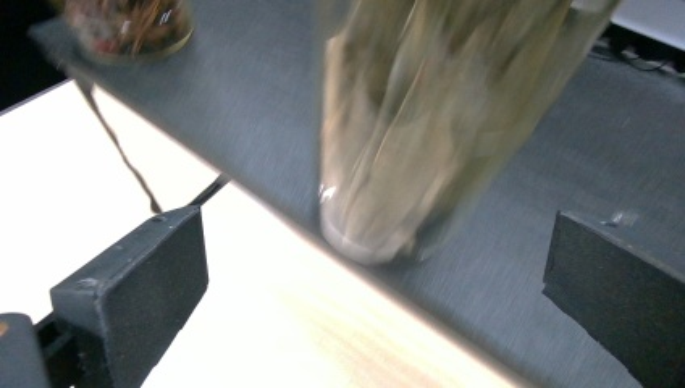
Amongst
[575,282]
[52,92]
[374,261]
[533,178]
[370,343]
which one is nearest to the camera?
[575,282]

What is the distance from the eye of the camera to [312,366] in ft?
1.02

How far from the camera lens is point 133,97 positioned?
0.589 feet

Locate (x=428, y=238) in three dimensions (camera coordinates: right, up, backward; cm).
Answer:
(3.6, -1.9, -14.5)

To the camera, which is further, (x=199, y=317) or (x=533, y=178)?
(x=199, y=317)

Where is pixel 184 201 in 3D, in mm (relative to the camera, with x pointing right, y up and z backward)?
(-177, -9, -395)

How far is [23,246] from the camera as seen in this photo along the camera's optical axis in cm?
35.3

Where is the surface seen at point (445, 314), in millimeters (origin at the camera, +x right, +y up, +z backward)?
(39, -46, -132)

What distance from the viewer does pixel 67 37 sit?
19.9cm

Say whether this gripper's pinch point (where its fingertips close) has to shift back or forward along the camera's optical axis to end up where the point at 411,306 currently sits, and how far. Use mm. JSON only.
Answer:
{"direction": "forward", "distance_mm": 24}

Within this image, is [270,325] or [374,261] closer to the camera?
[374,261]

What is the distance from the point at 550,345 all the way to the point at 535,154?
0.10 meters

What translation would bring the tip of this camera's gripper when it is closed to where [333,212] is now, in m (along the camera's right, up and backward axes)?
(-0.012, -0.001, -0.034)

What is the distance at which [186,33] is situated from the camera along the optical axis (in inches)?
8.00

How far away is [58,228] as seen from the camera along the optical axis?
0.37 meters

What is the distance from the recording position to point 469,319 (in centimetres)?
13.2

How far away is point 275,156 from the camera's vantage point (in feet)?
0.54

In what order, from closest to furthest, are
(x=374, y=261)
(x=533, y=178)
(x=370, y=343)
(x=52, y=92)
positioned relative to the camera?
(x=374, y=261) < (x=533, y=178) < (x=370, y=343) < (x=52, y=92)

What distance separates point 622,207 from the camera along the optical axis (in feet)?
0.57

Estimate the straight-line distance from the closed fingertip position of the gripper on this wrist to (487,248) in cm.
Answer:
6.8

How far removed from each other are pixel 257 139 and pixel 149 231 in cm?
10.1

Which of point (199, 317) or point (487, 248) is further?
point (199, 317)

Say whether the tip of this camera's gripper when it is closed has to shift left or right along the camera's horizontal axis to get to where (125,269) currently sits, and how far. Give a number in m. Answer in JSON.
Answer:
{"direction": "left", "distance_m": 0.047}

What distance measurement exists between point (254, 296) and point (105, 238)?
17.1 centimetres

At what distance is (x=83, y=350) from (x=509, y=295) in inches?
5.41

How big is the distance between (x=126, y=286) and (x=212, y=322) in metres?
0.29

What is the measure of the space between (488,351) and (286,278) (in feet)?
0.83
